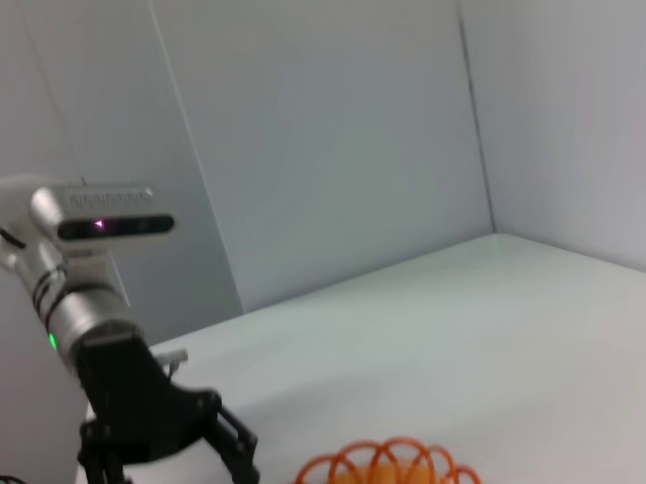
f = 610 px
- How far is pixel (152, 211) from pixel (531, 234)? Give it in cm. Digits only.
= 58.6
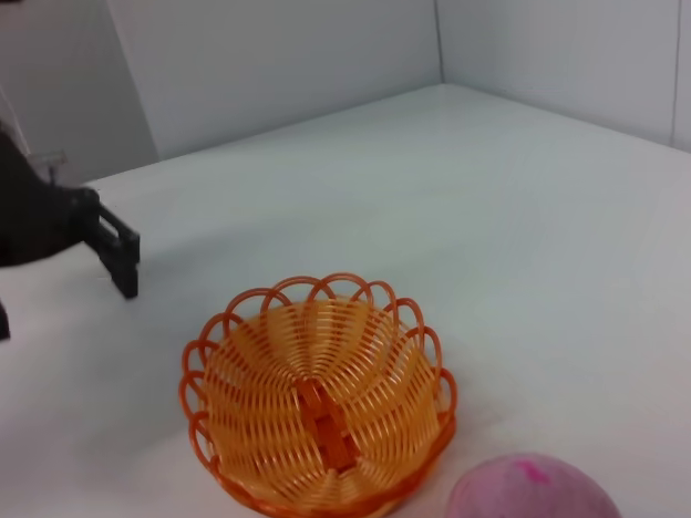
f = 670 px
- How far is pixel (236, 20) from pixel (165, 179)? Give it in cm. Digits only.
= 21.7
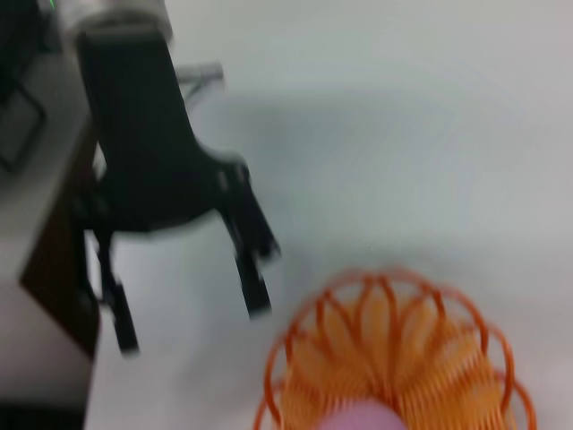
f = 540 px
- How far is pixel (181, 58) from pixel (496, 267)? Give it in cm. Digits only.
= 29.4
